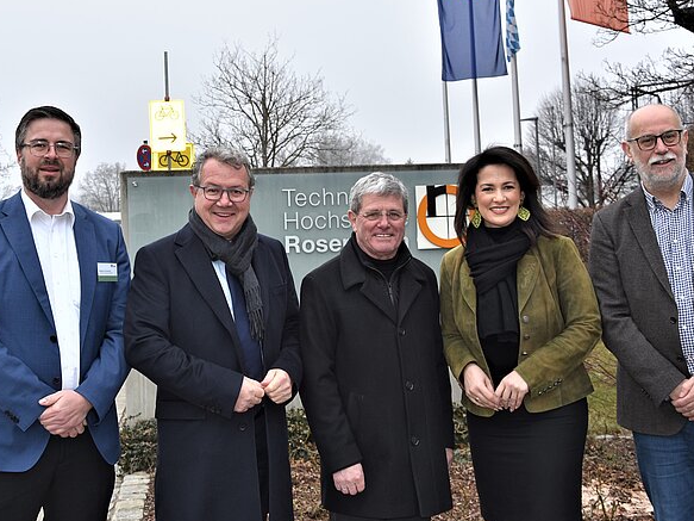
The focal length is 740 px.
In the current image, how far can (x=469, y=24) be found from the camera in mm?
16692

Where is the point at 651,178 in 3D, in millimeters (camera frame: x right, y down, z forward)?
(1408, -379, 3382)

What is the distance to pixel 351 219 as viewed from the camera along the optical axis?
3450mm

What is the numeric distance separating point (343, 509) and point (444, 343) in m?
0.87

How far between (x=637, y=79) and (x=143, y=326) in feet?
34.7

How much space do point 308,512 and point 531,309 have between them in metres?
2.89

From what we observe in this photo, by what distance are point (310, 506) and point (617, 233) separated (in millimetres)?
3225

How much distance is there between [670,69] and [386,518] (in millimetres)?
10406

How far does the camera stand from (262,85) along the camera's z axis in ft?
75.8

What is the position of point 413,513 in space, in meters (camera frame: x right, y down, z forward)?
(0.29, 1.11, 3.23)

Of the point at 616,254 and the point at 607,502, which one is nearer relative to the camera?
the point at 616,254

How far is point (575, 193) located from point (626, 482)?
1488 cm

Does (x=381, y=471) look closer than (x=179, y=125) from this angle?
Yes

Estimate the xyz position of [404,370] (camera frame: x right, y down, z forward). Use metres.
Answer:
(0.25, 0.49, 3.26)

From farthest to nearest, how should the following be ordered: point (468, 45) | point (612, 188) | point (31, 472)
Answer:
point (468, 45) → point (612, 188) → point (31, 472)

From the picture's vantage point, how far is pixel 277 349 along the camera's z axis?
335 cm

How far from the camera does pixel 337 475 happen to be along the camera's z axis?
10.5 ft

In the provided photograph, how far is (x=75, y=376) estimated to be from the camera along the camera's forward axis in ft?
10.8

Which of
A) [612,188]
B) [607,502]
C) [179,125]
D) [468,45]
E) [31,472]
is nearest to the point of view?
[31,472]

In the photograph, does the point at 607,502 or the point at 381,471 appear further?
the point at 607,502

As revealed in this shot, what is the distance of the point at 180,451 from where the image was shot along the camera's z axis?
3220 mm

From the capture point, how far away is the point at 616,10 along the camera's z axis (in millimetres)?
10986

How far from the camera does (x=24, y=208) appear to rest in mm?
3352
